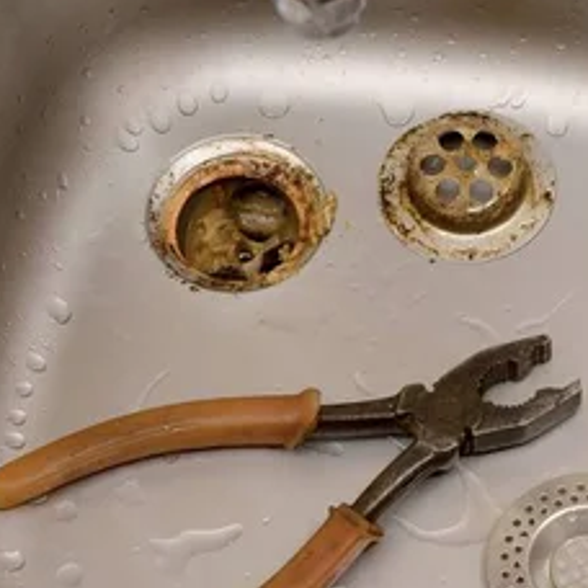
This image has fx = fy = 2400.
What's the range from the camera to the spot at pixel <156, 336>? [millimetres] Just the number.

839

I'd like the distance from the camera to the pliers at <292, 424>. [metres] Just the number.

0.793

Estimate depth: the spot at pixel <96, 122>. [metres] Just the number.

0.886

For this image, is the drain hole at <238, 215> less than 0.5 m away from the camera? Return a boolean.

False

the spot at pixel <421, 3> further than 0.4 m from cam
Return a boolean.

True

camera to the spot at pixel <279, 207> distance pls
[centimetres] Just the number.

87.8

